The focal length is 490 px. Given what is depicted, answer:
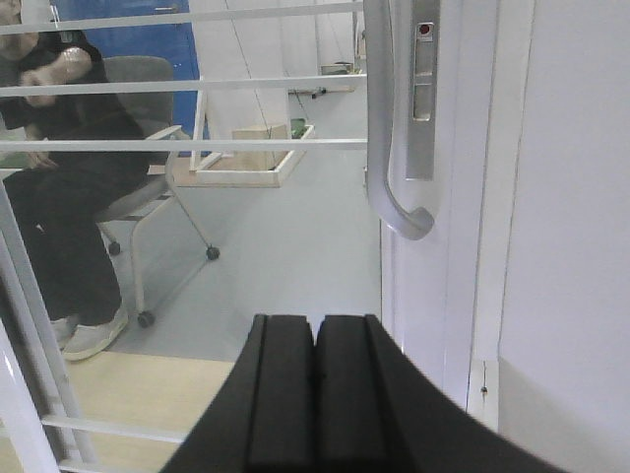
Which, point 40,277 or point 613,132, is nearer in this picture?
point 613,132

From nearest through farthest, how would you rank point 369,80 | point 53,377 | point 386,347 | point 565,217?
point 386,347
point 369,80
point 565,217
point 53,377

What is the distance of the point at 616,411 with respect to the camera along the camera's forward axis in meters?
0.591

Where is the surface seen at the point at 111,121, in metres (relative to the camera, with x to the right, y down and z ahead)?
(-0.230, -0.111, 0.566)

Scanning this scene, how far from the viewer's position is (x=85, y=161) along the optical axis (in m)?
0.600

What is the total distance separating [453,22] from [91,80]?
0.390m

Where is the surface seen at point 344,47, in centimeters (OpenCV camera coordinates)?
(3.2, -16.5, 47.5)

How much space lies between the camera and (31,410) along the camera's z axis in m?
0.828

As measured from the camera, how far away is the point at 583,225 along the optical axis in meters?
0.509

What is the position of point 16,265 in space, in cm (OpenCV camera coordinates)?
(-44.6, 7.3, 74.3)

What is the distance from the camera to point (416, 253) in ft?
1.778

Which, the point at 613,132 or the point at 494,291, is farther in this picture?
the point at 494,291

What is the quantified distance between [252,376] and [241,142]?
1.527ft

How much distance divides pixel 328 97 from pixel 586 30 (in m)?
0.240

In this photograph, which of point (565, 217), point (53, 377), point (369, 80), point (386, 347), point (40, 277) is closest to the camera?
point (386, 347)

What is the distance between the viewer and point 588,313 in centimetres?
54.9

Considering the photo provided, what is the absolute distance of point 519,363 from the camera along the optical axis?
1.939 ft

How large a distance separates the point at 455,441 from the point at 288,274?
544 mm

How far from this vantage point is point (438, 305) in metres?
0.566

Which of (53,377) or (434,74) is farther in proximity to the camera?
(53,377)

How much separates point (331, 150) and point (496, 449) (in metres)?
0.466

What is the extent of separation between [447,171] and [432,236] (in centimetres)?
7.6

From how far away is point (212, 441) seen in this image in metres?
0.072
